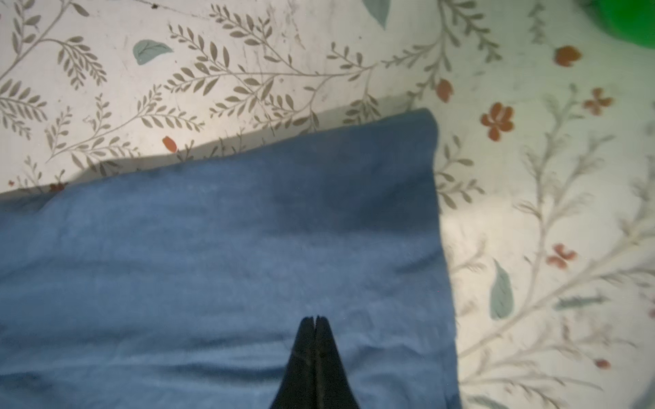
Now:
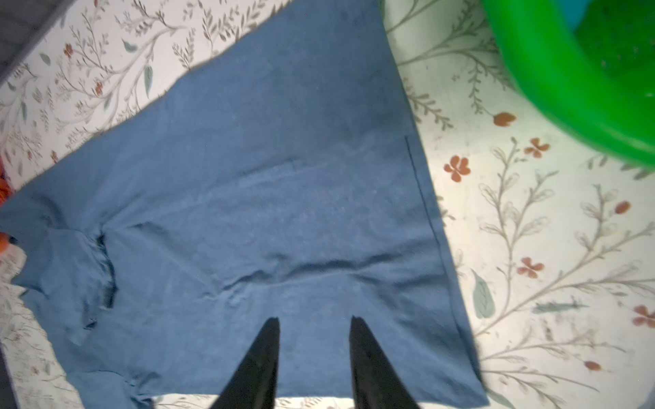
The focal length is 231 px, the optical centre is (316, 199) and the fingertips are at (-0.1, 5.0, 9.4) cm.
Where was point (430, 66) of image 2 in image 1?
out of view
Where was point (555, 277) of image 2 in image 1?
[585, 267]
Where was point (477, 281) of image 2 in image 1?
[498, 274]
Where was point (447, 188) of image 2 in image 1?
[481, 149]
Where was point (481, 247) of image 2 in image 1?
[510, 231]
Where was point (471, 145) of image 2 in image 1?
[520, 89]
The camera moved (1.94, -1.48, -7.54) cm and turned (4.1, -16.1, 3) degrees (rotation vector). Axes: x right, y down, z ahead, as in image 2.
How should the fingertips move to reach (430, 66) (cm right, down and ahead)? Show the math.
Match in image 1: out of view, so can't triangulate
Depth ~ 16.5 cm
Right of the camera ~ 8.2 cm
Down from the camera ~ -8.9 cm
From the fingertips = (right, down, depth) - fingertips = (8.2, -8.9, 16.5) - (-0.1, 5.0, 9.4) = (8.3, -13.9, 7.1) cm
Is that point where the fingertips would close? no
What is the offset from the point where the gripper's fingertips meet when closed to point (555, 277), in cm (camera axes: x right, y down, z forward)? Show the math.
Match in image 1: (585, 267)
Lens distortion: small
Without the rotation = (585, 267) rotated by (-4.1, 16.1, -3) degrees = (845, 306)
Shift in x = 845 - 555 = 290 px
Pixels from centre = 845 - 316 = 529 px
Depth = (focal length * move right - pixels from centre * move ahead) / shift = (231 * 1.94 - 529 * (-7.54)) / 290 = (448.14 - (-3988.66)) / 290 = 4436.8 / 290 = 15.3 cm
Right of the camera ~ 16.0 cm
Down from the camera ~ 4.9 cm
From the fingertips = (right, down, depth) - fingertips = (16.0, 4.9, 15.3) - (-0.1, 5.0, 9.4) = (16.1, -0.1, 5.9) cm
Is that point where the fingertips would close? no
